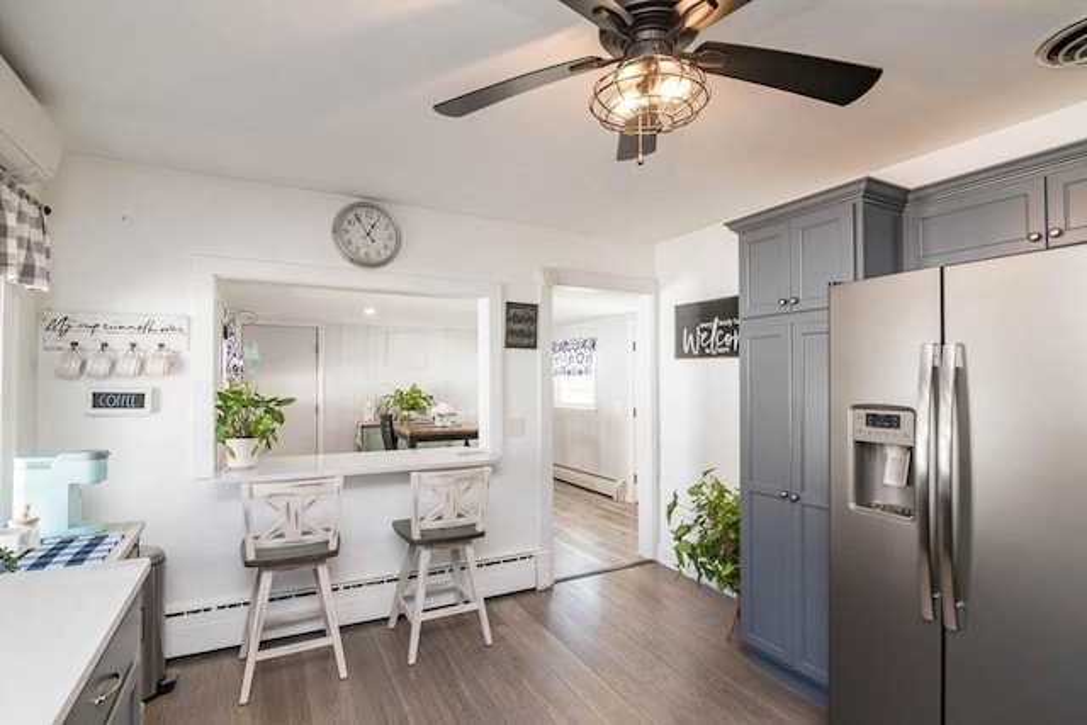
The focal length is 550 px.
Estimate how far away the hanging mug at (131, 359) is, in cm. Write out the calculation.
Edge pixels: (130, 342), (130, 377)
True span ~ 16.0 cm
Apparent span = 377 - 342 = 35 px
Distance from the camera = focal length * true span / apparent span = 550 * 16.0 / 35 = 251.4 cm
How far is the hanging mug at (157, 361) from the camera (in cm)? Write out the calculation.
Edge pixels: (159, 342), (159, 376)
True span ~ 16.2 cm
Apparent span = 376 - 342 = 34 px
Distance from the camera = focal length * true span / apparent span = 550 * 16.2 / 34 = 262.1 cm
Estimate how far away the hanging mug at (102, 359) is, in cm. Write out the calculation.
Edge pixels: (102, 342), (102, 378)
True span ~ 16.4 cm
Apparent span = 378 - 342 = 36 px
Distance from the camera = focal length * true span / apparent span = 550 * 16.4 / 36 = 250.6 cm
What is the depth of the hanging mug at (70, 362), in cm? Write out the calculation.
Edge pixels: (78, 341), (65, 379)
True span ~ 17.5 cm
Apparent span = sqrt((78 - 65)**2 + (379 - 341)**2) = 40 px
Distance from the camera = focal length * true span / apparent span = 550 * 17.5 / 40 = 240.6 cm
